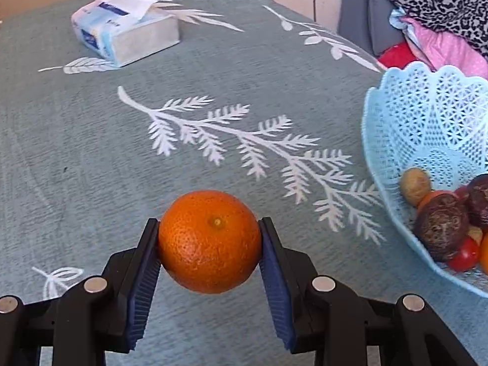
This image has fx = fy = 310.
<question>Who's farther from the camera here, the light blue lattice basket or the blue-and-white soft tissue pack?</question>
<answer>blue-and-white soft tissue pack</answer>
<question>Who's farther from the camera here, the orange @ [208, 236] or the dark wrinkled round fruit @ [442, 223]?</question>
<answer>dark wrinkled round fruit</answer>
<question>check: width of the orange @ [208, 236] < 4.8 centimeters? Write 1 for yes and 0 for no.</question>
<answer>1</answer>
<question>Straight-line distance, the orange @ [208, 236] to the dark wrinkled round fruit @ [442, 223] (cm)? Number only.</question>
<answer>14.1</answer>
